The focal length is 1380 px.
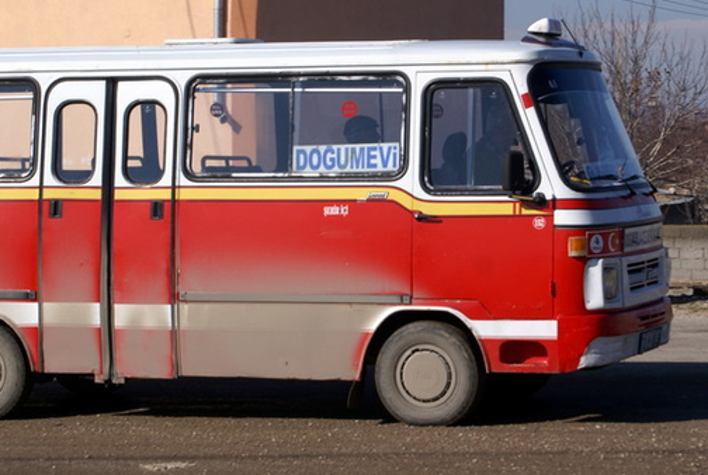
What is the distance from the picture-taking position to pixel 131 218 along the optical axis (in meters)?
9.96

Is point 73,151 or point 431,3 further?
point 431,3

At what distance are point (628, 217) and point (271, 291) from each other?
253cm

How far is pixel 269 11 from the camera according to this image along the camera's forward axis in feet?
56.3

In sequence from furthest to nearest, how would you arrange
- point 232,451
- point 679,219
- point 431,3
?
point 679,219
point 431,3
point 232,451

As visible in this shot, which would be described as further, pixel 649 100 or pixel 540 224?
pixel 649 100

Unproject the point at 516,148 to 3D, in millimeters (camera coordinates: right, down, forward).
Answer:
(1088, -598, 9254)

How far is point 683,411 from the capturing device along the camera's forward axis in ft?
33.0

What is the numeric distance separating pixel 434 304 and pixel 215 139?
197 cm

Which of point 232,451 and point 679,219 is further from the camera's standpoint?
point 679,219

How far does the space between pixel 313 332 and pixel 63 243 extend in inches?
78.7

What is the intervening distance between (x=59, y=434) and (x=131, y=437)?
0.56 meters

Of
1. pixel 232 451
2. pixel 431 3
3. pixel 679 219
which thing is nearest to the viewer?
pixel 232 451

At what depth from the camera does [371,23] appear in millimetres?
18299

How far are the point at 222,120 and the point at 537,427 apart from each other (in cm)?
309

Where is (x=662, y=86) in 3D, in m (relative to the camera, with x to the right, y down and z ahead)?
(7.40, -3.63, 33.11)

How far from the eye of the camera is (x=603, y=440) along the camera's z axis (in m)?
9.00

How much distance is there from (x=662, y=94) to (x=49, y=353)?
25.3 metres

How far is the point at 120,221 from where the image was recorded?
32.7ft

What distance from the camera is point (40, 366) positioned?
33.6ft

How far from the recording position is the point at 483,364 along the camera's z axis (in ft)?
31.1

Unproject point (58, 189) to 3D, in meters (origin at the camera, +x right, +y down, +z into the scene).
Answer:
(-2.16, -0.35, 10.09)

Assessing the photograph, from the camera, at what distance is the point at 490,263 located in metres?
9.31
